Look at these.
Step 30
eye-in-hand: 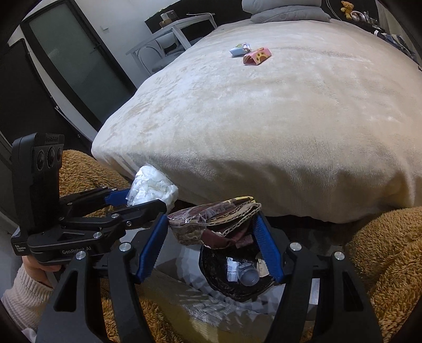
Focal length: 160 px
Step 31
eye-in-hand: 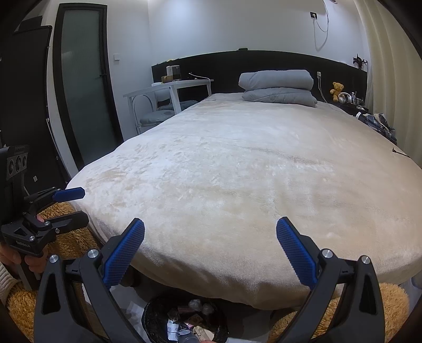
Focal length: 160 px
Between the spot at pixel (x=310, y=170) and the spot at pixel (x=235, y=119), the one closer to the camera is the spot at pixel (x=310, y=170).
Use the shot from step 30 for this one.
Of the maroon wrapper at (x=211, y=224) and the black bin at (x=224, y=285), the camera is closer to the maroon wrapper.
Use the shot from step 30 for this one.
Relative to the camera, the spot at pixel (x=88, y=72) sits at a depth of 99.2 centimetres.
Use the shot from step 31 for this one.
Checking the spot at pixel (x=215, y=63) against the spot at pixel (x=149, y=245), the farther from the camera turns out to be the spot at pixel (x=215, y=63).
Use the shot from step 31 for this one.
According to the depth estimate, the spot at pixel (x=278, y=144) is 44.2 centimetres from the camera.
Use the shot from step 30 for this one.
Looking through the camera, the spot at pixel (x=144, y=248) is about 7.5 centimetres away.
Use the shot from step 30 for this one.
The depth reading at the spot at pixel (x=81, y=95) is 100.0 centimetres.
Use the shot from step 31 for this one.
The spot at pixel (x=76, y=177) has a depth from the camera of 40.6 centimetres.
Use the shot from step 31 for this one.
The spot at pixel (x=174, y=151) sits 46.8 centimetres from the camera.
